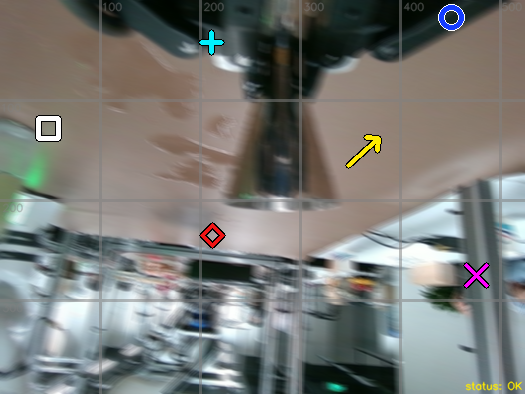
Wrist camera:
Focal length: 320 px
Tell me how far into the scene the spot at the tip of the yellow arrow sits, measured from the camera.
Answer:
448 mm.
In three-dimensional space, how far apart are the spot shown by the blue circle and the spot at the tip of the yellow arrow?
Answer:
373 mm.
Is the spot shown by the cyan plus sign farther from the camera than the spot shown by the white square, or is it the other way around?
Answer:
The spot shown by the white square.
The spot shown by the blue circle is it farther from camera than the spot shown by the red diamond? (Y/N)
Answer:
N.
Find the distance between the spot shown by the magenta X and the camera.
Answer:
484 mm.
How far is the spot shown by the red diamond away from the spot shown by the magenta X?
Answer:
946 mm.
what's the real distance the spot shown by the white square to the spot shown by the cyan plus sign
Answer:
518 mm.
